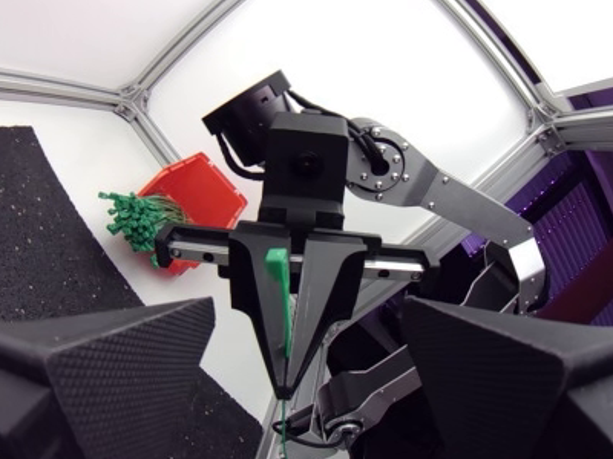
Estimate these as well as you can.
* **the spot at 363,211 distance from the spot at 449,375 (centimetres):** 70.6
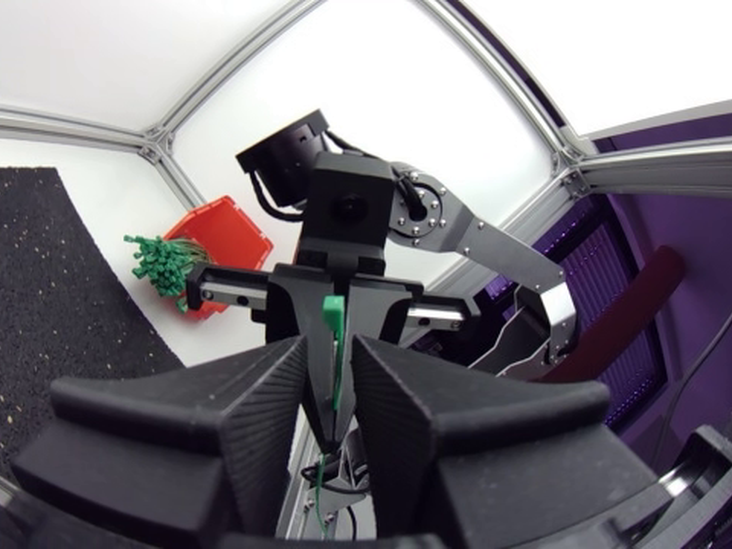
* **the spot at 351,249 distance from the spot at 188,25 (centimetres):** 63.3
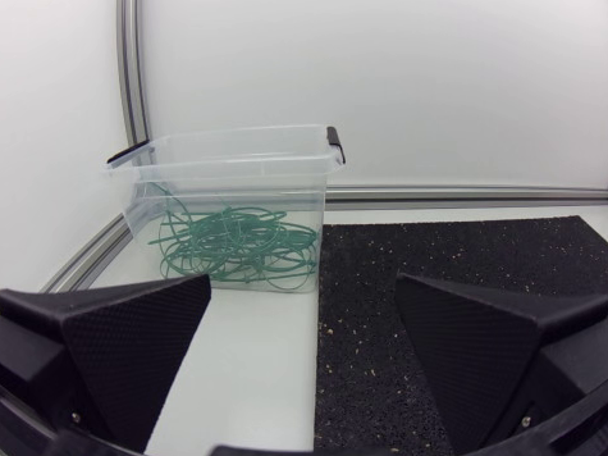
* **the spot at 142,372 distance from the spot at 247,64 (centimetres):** 53.6
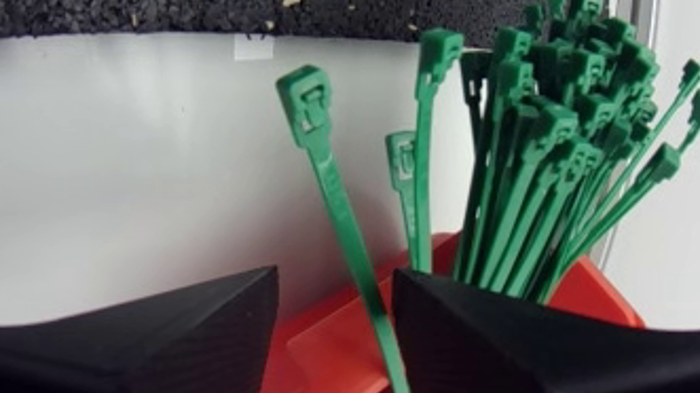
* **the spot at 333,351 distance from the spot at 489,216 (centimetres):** 5.4
